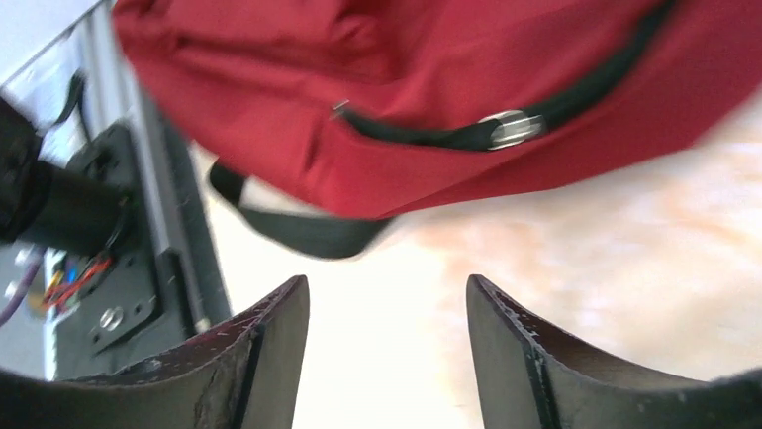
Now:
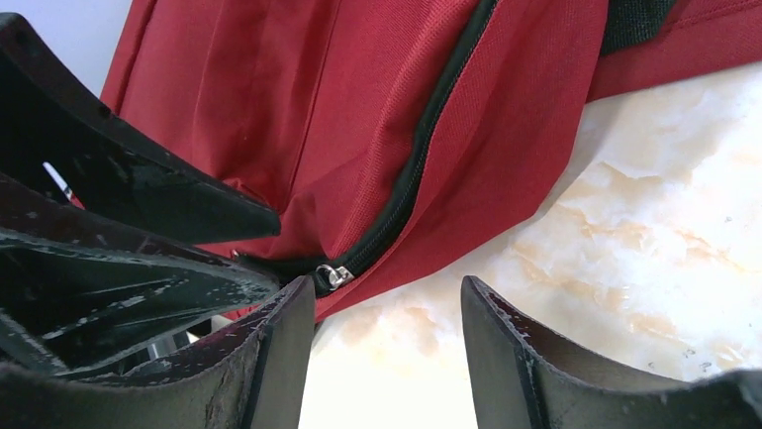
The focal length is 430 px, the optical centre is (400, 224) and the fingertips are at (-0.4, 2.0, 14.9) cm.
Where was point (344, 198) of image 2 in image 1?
[548, 48]
